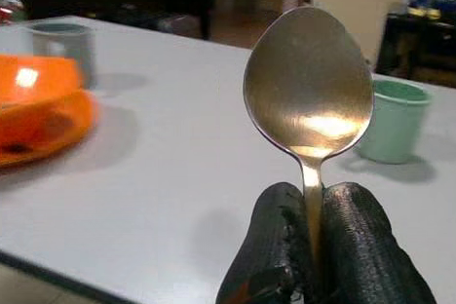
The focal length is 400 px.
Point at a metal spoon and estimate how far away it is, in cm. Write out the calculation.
Pixel: (307, 92)
Edges: (278, 149), (373, 106)
Span in the image = sqrt((373 - 278)^2 + (149 - 106)^2) = 104 px
Actual span: about 3.5 cm
Depth = focal length * actual span / span in the image = 400 * 3.5 / 104 = 13.5 cm
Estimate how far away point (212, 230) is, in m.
0.317
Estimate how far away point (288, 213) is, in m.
0.078
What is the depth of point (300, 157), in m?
0.120
